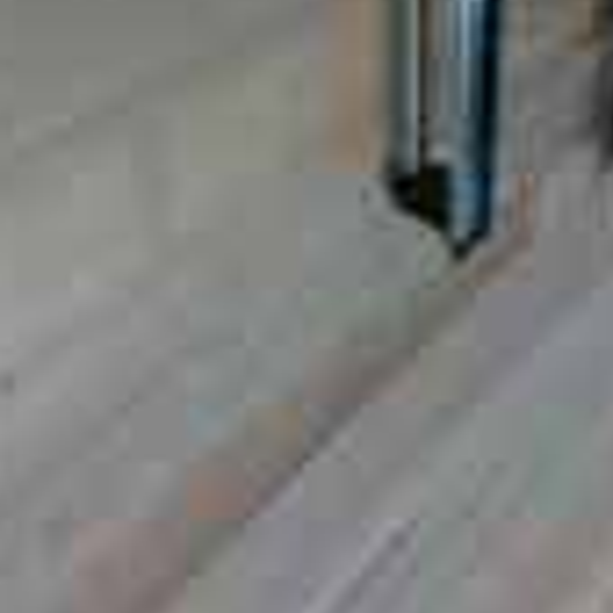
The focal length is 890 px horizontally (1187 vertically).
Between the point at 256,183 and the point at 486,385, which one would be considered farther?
the point at 486,385

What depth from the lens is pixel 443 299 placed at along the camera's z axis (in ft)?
1.45

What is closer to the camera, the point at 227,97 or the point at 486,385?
the point at 227,97

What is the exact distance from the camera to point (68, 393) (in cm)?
30.3

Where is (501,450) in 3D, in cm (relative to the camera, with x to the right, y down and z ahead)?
(11.3, 6.3, 52.1)

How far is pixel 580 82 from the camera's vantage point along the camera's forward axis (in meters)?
0.48

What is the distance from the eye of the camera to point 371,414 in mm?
422

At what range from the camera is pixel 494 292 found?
474mm

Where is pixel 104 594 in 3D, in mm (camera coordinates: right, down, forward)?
(-75, 80, 334)

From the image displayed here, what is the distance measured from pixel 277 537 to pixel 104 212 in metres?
0.15

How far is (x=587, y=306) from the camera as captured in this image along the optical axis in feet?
1.83

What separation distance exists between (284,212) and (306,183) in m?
0.01

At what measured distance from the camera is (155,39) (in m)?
0.29

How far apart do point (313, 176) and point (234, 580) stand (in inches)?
5.27

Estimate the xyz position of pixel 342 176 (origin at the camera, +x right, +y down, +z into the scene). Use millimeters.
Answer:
(15, -41, 372)

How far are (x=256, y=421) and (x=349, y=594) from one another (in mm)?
113

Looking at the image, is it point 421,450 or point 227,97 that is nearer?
point 227,97

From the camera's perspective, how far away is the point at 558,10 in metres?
0.45

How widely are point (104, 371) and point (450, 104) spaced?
0.591 feet

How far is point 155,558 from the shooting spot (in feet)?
1.14

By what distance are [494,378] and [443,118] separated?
141 mm
